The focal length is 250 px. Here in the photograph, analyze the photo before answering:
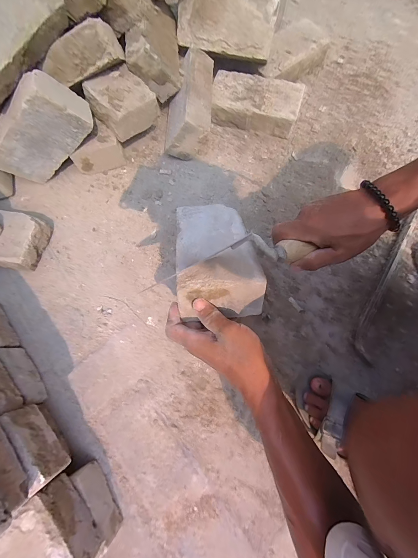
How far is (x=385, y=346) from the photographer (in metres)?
0.49

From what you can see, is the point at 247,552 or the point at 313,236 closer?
the point at 313,236

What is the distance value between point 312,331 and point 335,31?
79.7 centimetres

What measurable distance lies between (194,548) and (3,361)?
0.42 m

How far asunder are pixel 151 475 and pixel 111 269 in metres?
0.38

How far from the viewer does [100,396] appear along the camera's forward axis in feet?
1.48

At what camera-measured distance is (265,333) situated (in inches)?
19.51

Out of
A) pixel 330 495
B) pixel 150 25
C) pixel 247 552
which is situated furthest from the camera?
pixel 150 25

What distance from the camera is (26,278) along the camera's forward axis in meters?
0.51

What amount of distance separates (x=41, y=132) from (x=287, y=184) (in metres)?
0.51

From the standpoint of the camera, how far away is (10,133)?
45.1 cm

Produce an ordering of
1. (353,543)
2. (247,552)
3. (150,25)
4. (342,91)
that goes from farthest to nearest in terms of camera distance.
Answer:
1. (342,91)
2. (150,25)
3. (247,552)
4. (353,543)

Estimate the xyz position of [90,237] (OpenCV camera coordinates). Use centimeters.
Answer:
(-25.8, -9.0, 54.9)

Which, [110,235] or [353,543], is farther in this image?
[110,235]

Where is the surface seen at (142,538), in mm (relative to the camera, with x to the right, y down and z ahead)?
(-103, 402, 392)

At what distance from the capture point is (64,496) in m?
0.33

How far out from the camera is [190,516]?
0.41 m

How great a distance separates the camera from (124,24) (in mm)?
482

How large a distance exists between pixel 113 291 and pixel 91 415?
0.23 meters

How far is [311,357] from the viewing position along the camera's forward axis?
483 mm

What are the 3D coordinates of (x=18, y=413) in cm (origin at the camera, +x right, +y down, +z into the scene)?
(-26.1, 18.4, 34.7)

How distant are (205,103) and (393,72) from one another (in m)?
0.52

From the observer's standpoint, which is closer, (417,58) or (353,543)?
(353,543)
